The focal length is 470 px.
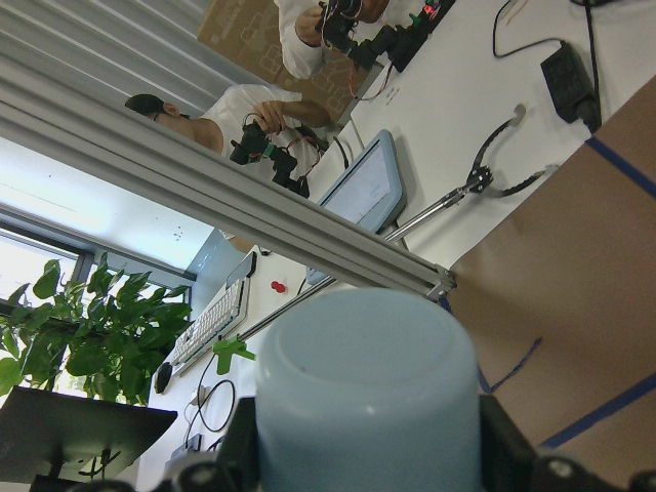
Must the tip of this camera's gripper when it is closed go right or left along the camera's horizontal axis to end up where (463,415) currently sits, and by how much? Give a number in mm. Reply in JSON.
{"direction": "right", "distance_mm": 19}

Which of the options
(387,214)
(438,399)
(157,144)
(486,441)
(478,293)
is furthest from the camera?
(387,214)

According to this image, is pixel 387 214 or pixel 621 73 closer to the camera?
pixel 621 73

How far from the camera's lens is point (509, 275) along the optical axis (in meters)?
0.530

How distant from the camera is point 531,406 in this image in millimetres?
453

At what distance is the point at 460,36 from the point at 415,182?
31.0cm

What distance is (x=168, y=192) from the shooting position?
44.1cm

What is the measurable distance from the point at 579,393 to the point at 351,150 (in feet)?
2.614

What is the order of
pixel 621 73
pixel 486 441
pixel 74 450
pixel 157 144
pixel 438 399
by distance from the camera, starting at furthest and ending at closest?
1. pixel 74 450
2. pixel 621 73
3. pixel 157 144
4. pixel 486 441
5. pixel 438 399

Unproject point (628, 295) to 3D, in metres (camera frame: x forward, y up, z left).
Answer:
(0.419, -0.047, -0.262)

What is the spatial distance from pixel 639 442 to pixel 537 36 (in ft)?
2.014

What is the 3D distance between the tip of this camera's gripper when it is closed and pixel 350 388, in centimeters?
6.3

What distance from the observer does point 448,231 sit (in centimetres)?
74.6

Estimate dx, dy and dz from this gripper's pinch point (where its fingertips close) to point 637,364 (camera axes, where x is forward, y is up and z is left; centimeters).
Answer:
(23.3, -4.1, -24.2)

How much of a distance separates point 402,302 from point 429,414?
0.118ft

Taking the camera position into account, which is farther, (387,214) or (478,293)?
(387,214)

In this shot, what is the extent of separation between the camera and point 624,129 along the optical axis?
0.481m

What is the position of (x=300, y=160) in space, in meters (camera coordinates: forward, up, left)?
(1.359, 0.237, 0.094)

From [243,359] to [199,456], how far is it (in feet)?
3.599

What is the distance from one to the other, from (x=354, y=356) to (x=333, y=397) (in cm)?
1.3

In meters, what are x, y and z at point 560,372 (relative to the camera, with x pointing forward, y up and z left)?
(0.443, -0.121, -0.212)

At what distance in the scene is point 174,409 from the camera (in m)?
1.402

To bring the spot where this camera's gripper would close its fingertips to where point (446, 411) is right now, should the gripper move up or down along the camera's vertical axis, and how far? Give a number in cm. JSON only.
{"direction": "up", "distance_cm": 2.3}

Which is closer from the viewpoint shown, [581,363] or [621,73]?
[581,363]

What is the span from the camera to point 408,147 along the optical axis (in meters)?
0.922

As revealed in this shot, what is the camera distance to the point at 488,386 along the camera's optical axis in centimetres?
49.9

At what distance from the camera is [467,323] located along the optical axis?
55.3cm
